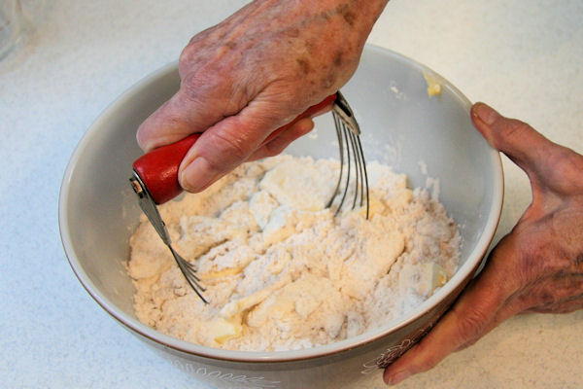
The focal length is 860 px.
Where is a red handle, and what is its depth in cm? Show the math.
Position in the image: (176, 152)
Edges: (141, 177), (335, 97)
Apparent span = √((335 - 141)² + (177 - 97)²) = 210 px
Actual span ≈ 11.6 cm
Depth = focal length × actual span / apparent span = 860 × 11.6 / 210 = 47.5 cm
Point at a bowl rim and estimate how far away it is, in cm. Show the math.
Position in the image: (276, 355)
Edges: (66, 250), (494, 234)
Apparent span = √((494 - 66)² + (250 - 234)²) = 428 px
Actual span ≈ 22.6 cm
Depth = focal length × actual span / apparent span = 860 × 22.6 / 428 = 45.4 cm
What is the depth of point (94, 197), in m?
0.536
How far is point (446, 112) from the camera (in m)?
0.553
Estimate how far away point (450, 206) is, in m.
0.559
